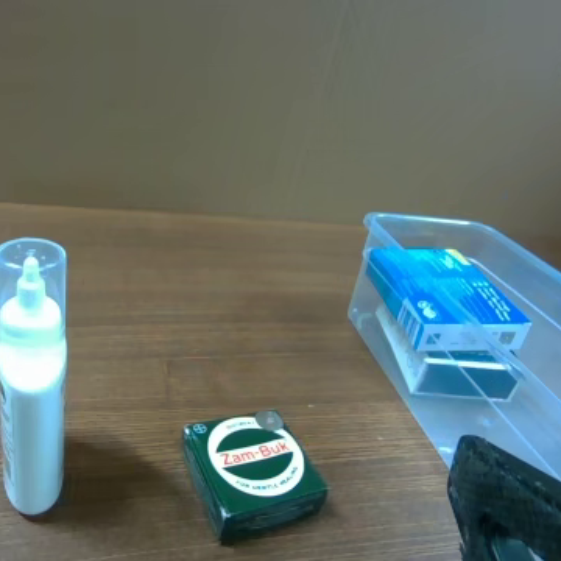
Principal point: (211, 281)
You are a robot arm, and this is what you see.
**Question:** Along the camera's axes (x right, y down, z forward), how many centimetres is the white calamine lotion bottle from the gripper's fingertips in x, in y, and in z? Make each value positive if it lies on that axis's positive side of the fingertips.
**Answer:** (-7.2, -4.3, 11.0)

